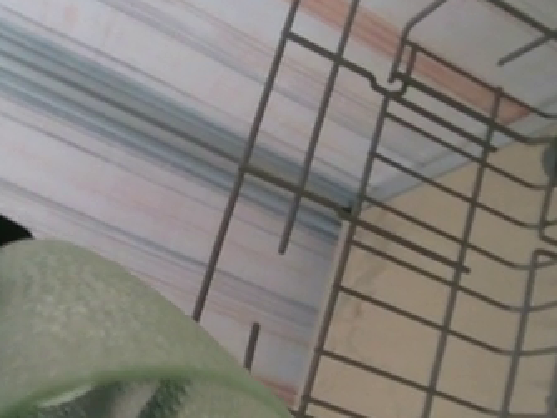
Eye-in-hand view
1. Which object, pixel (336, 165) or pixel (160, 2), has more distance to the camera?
Pixel (336, 165)
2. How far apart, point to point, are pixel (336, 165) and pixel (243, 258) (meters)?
Approximately 0.159 meters
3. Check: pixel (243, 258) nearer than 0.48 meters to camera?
No
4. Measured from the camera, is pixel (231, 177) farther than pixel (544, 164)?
Yes
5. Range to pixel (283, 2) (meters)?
Approximately 0.573 meters
